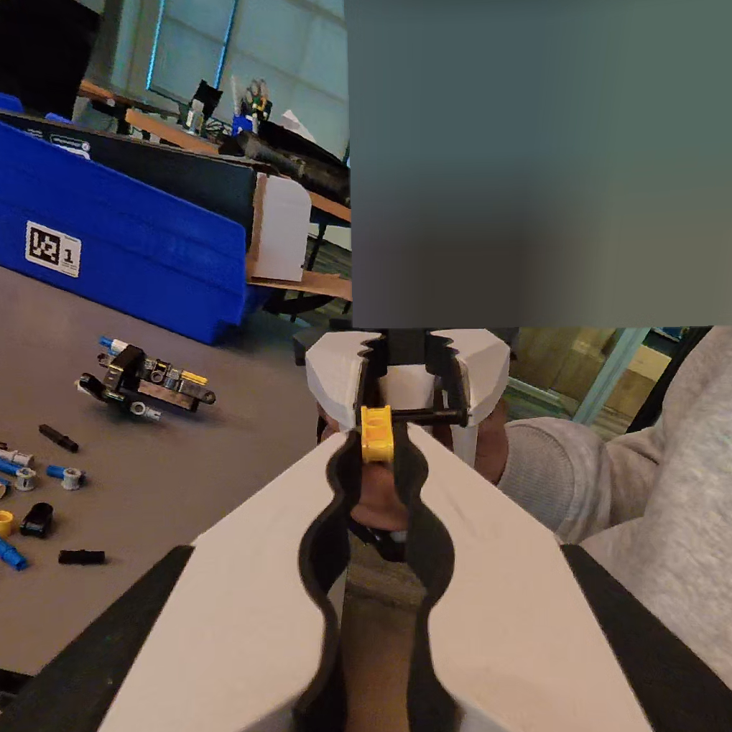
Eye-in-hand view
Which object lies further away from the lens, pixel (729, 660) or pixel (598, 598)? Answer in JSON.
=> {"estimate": "pixel (729, 660)"}
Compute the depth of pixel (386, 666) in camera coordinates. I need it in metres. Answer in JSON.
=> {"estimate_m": 0.230}
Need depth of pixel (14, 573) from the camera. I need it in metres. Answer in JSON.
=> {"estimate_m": 0.203}
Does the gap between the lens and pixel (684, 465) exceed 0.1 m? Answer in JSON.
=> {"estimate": true}
